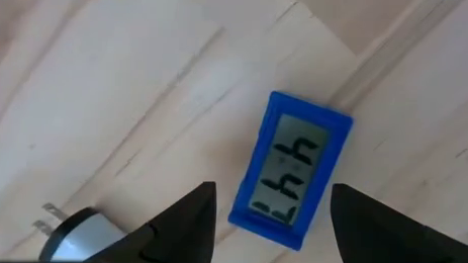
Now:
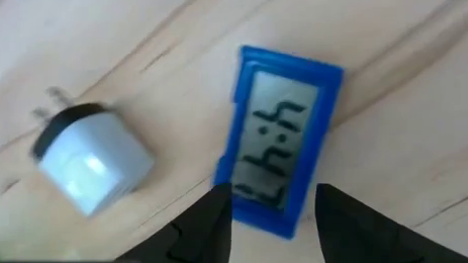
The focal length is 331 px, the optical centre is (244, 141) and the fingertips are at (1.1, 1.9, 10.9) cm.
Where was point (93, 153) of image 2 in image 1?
[88, 251]
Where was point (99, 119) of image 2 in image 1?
[91, 222]
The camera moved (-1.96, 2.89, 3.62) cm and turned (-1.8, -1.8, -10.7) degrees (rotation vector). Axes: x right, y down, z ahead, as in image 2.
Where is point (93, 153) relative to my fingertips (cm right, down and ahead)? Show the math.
Match in image 1: (88, 251)
Lens distortion: small
Without the rotation = (88, 251) rotated by (1.8, 1.8, 10.7) degrees = (85, 209)
Shift in y = 209 − 153 = 56 px
Pixels from centre = 209 − 141 = 68 px
Depth = (focal length × move down − pixels from centre × move ahead) ÷ shift = (331 × 2.89 − 68 × 3.62) ÷ 56 = (956.59 − 246.16) ÷ 56 = 710.43 ÷ 56 = 12.7 cm
Right of the camera = (x − centre x) × depth ÷ focal length = (93 − 244) × 12.7 ÷ 331 = -5.8 cm
Down from the camera = (y − centre y) × depth ÷ focal length = (153 − 141) × 12.7 ÷ 331 = 0.5 cm
Offset = (right, down, depth) − fingertips = (-5.8, 0.5, 12.7) − (1.1, 1.9, 10.9) = (-6.9, -1.4, 1.8) cm
Between the fingers? no
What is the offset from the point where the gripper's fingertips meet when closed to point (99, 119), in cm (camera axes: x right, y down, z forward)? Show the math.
Match in image 1: (91, 222)
Lens distortion: small
Without the rotation = (91, 222) rotated by (1.8, 1.8, 10.7) degrees = (93, 182)
Shift in y = 182 − 119 = 63 px
Pixels from centre = 182 − 141 = 41 px
Depth = (focal length × move down − pixels from centre × move ahead) ÷ shift = (331 × 2.89 − 41 × 3.62) ÷ 63 = (956.59 − 148.42) ÷ 63 = 808.17 ÷ 63 = 12.8 cm
Right of the camera = (x − centre x) × depth ÷ focal length = (99 − 244) × 12.8 ÷ 331 = -5.6 cm
Down from the camera = (y − centre y) × depth ÷ focal length = (119 − 141) × 12.8 ÷ 331 = -0.9 cm
Offset = (right, down, depth) − fingertips = (-5.6, -0.9, 12.8) − (1.1, 1.9, 10.9) = (-6.7, -2.8, 1.9) cm
Between the fingers? no
